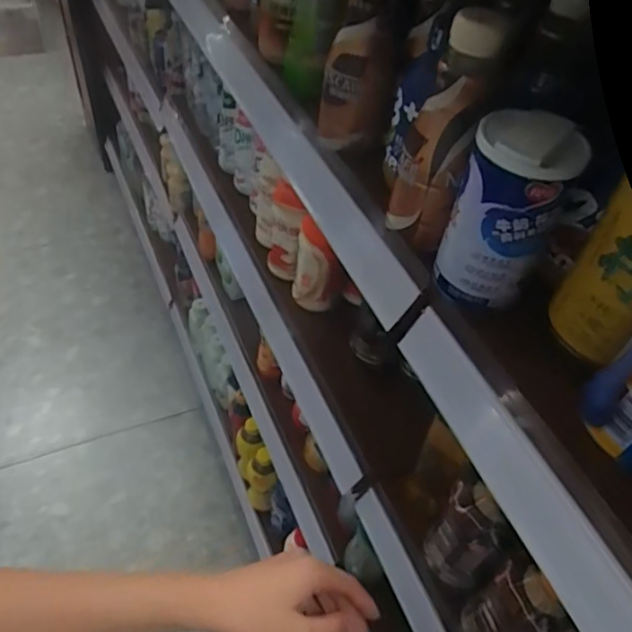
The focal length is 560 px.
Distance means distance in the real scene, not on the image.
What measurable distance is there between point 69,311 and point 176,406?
0.644 metres

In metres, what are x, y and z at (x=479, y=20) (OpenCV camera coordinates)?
(0.095, -0.172, 0.326)

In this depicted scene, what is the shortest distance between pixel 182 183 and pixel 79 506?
2.864 ft

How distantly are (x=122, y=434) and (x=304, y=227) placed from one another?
1135 millimetres

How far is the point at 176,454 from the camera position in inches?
61.12

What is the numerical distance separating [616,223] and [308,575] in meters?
0.318

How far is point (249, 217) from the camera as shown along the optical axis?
3.106 ft

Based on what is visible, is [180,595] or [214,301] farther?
[214,301]

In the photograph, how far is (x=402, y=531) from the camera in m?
0.601

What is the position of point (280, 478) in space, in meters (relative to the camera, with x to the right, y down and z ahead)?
(-0.070, 0.322, 1.108)

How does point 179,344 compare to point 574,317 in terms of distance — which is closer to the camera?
point 574,317

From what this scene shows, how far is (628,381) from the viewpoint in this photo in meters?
0.298

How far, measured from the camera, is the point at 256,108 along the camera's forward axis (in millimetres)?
1180

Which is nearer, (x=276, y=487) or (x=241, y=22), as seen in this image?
(x=241, y=22)

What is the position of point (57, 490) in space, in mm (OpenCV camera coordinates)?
(-680, 458, 1470)

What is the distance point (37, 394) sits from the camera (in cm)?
166.0

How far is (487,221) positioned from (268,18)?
1.233 ft

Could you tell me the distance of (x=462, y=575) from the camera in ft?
1.703

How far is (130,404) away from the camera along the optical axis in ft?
5.668

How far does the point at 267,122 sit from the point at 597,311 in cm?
103.1

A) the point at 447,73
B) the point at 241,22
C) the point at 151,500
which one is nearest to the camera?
the point at 447,73

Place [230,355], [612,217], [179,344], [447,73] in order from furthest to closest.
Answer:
[179,344] > [230,355] > [447,73] > [612,217]

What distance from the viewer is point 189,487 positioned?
1.482 metres
